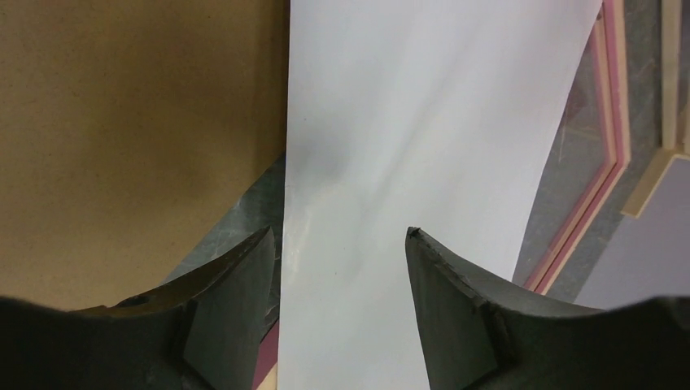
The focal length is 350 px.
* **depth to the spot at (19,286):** 13.4cm
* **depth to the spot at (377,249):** 25.3cm
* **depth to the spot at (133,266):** 15.6cm
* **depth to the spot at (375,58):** 19.2cm
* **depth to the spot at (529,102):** 30.1cm
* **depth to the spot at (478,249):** 34.0cm
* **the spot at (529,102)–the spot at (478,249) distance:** 14.1cm
